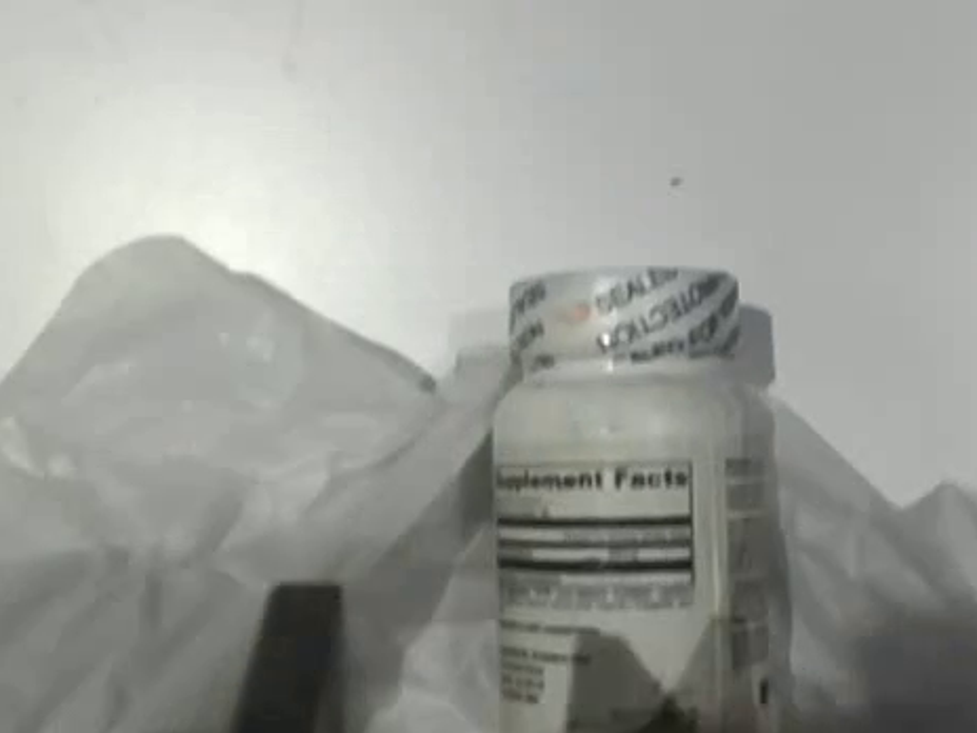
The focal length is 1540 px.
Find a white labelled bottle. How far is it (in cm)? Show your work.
Pixel: (624, 544)
Endpoints: (626, 269), (646, 732)
Size in the image = √((646 − 626)² + (732 − 269)²) = 463 px
Real size ≈ 7.5 cm
Distance from the camera = focal length × real size ÷ size in the image = 1540 × 7.5 ÷ 463 = 24.9 cm
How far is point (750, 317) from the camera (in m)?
0.292
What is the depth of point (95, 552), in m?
0.242
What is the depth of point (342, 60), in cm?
29.9
